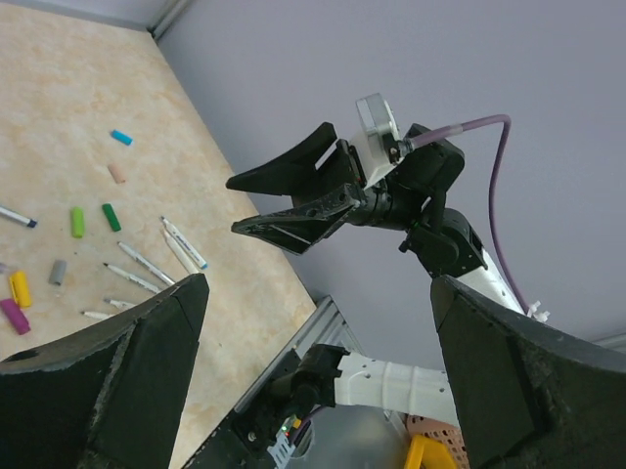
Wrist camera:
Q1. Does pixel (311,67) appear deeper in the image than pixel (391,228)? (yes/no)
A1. Yes.

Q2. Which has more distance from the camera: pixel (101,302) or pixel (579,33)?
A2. Pixel (579,33).

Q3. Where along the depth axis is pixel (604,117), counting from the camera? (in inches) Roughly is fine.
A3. 24 in.

